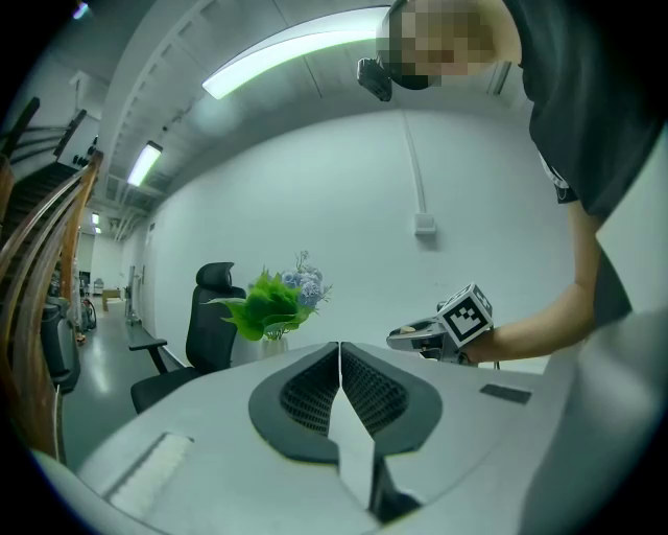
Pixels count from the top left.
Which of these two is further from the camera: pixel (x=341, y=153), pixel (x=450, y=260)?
pixel (x=341, y=153)
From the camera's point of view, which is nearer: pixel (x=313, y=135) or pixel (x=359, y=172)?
pixel (x=359, y=172)
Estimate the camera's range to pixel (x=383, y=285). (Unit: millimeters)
about 679 millimetres
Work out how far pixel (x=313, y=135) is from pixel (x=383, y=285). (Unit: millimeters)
about 1073 millimetres
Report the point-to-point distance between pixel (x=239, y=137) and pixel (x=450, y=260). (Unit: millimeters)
about 2035 millimetres
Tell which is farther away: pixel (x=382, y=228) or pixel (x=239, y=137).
pixel (x=239, y=137)
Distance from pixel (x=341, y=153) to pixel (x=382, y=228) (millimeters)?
about 535 millimetres
